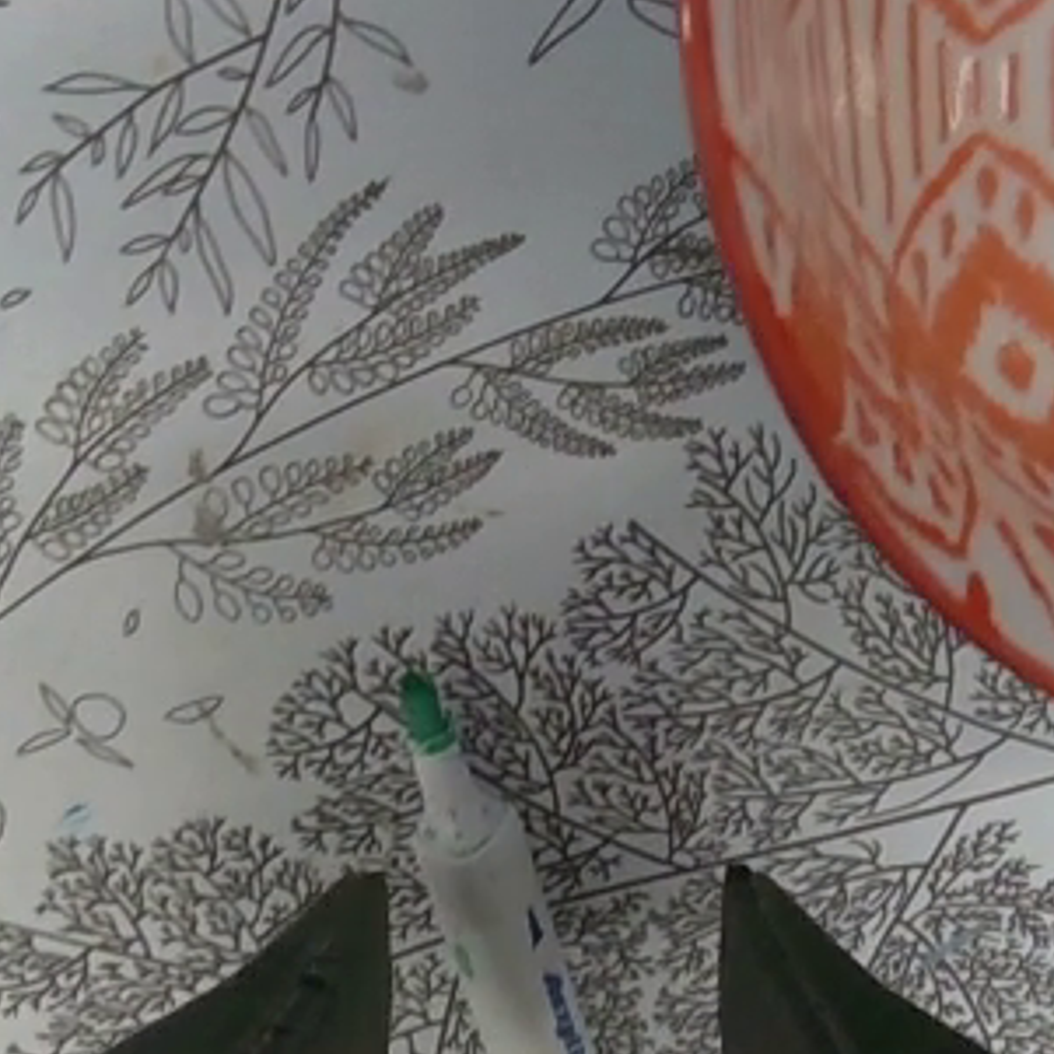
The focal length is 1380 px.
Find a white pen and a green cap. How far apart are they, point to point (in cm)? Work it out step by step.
White pen: pixel (477, 866), depth ~ 15.9 cm
Green cap: pixel (432, 730), depth ~ 15.1 cm
Gap across the image ~ 1.6 cm
Depth gap = 15.9 - 15.1 = 0.8 cm
Distance = sqrt(gap across the image**2 + depth gap**2) = sqrt(1.6**2 + 0.8**2) = 1.8 cm
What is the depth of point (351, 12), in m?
0.125
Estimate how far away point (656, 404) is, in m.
0.143
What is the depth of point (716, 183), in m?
0.081
